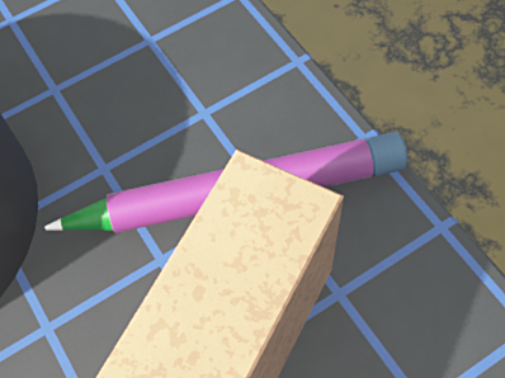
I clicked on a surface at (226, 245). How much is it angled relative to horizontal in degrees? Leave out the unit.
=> 0
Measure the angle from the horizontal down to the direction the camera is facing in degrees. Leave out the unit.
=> 62
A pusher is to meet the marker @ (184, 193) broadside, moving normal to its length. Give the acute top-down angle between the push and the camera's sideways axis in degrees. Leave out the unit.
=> 81
